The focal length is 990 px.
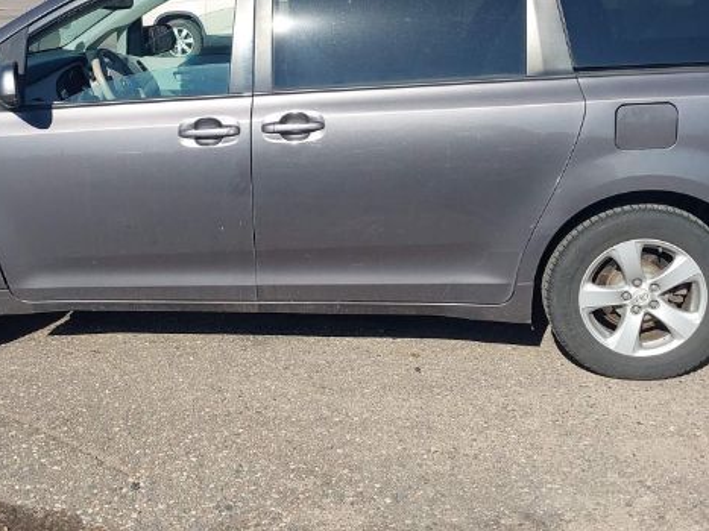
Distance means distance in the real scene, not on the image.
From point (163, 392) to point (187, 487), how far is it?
777 mm

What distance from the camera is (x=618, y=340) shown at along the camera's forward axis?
435 centimetres

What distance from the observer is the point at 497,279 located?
431 centimetres

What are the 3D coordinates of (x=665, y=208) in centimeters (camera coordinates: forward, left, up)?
(422, -129, 24)

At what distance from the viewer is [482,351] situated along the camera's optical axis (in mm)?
4756

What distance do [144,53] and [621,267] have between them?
2550mm

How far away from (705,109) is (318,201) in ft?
5.31

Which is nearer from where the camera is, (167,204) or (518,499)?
(518,499)

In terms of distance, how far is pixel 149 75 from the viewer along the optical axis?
14.5 ft

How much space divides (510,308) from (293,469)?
1.26 metres

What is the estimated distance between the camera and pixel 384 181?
13.6ft

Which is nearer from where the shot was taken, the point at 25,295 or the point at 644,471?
the point at 644,471

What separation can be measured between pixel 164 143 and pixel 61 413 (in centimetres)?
121

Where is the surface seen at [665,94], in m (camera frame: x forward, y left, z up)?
(4.10, -1.26, 0.70)

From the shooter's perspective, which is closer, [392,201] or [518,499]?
[518,499]

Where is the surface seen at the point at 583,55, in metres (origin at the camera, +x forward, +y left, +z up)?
(4.15, -0.95, 0.88)

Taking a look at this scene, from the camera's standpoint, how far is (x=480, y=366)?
15.1ft

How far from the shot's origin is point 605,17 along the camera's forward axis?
420 centimetres

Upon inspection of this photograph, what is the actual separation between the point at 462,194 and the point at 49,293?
74.7 inches

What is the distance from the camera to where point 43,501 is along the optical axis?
11.5ft

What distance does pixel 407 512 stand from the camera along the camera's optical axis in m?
3.46
